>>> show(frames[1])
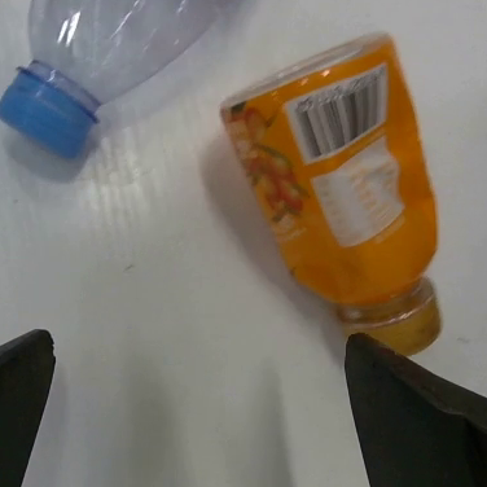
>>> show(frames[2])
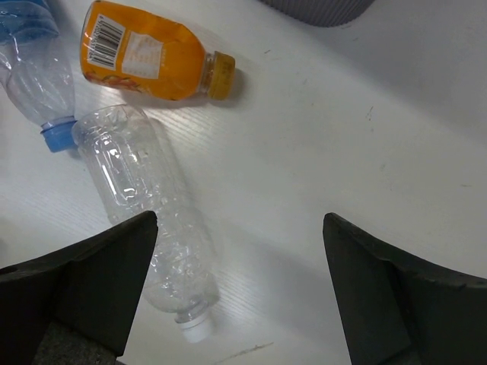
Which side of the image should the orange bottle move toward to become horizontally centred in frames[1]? left
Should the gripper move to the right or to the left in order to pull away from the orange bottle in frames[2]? right
